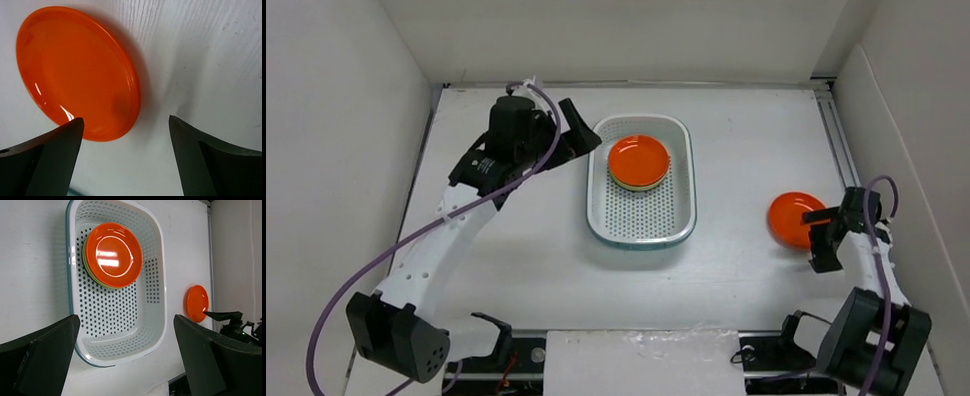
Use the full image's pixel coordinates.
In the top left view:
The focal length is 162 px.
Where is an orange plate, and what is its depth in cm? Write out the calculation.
Position in the image: (75, 69)
Edges: (30, 14), (126, 132)
Size in the image = √((126 − 30)² + (132 − 14)²) = 152 px
True size ≈ 14.8 cm
Distance from the camera = focal length × true size / size in the image = 162 × 14.8 / 152 = 15.8 cm
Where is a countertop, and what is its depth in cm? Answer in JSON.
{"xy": [204, 61], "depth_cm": 13.0}
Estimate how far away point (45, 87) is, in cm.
20.1
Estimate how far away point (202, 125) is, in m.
0.160
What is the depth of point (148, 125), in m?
0.185
